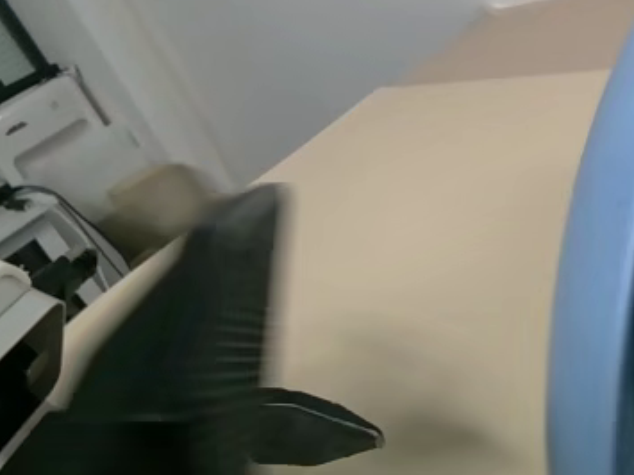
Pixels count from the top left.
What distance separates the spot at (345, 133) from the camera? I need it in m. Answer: 0.766
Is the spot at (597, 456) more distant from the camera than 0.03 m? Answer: Yes
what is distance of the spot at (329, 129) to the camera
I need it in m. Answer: 0.801
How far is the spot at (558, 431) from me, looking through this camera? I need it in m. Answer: 0.081
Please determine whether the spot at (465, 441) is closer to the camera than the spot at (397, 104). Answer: Yes
